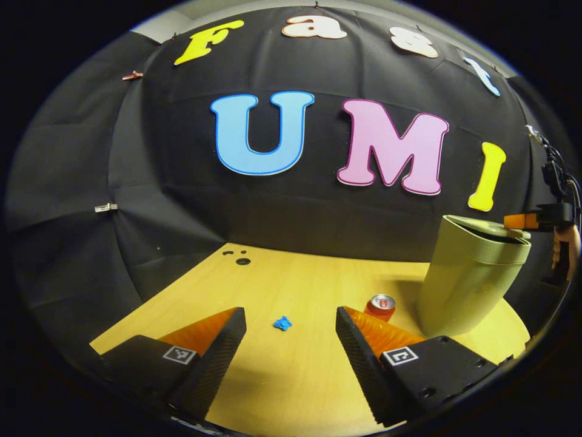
Q1. As seen in the photo, which lies farther from the camera: the black cloth wall at (x=173, y=195) or the small blue paper wad at (x=282, y=322)?
(A) the black cloth wall (B) the small blue paper wad
A1. (A) the black cloth wall

Q2. The red can at (x=382, y=306) and pixel (x=376, y=159): which of them is farther from the lens?
(A) pixel (x=376, y=159) (B) the red can at (x=382, y=306)
A2. (A) pixel (x=376, y=159)

Q3. Find the depth of pixel (x=389, y=119).
(A) 45.0 centimetres (B) 24.4 centimetres
A3. (A) 45.0 centimetres

Q4. The black cloth wall at (x=173, y=195) and pixel (x=389, y=119): distance?
(A) 119.5 centimetres (B) 245.8 centimetres (C) 171.4 centimetres (D) 83.3 centimetres
A4. (D) 83.3 centimetres

Q5. Please report the distance between the lens and pixel (x=140, y=233).
(A) 60.0 centimetres (B) 41.5 centimetres (C) 86.9 centimetres
A5. (A) 60.0 centimetres

Q6. Find the depth of pixel (x=274, y=155).
(A) 56.4 centimetres (B) 29.0 centimetres
A6. (A) 56.4 centimetres

Q7. Estimate the camera's range to pixel (x=270, y=96).
(A) 27.2 centimetres (B) 8.4 centimetres (C) 48.9 centimetres (D) 15.1 centimetres
A7. (C) 48.9 centimetres

